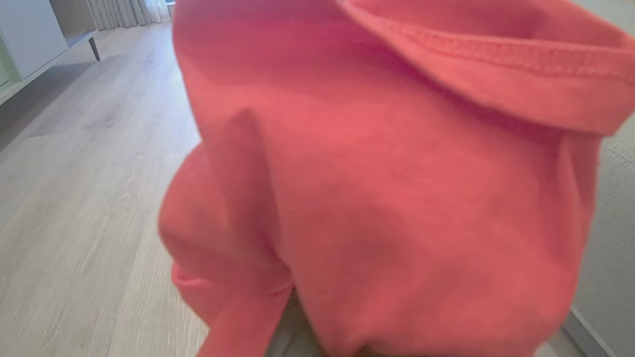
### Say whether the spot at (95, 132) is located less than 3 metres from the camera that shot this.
Yes.

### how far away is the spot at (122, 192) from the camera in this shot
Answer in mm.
About 1109 millimetres.

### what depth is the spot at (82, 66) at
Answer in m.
About 2.315 metres.

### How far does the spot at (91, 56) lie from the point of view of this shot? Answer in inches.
About 99.3 inches.

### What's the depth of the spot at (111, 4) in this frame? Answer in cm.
About 320.2 centimetres.

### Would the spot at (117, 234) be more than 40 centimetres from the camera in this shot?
Yes.

